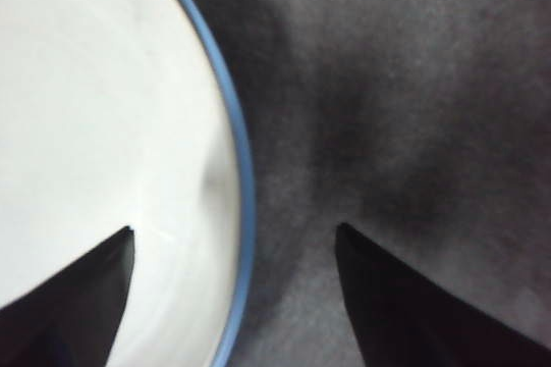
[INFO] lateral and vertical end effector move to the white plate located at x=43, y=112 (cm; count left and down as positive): (6.8, -1.9)
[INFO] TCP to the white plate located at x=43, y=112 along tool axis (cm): 5.0
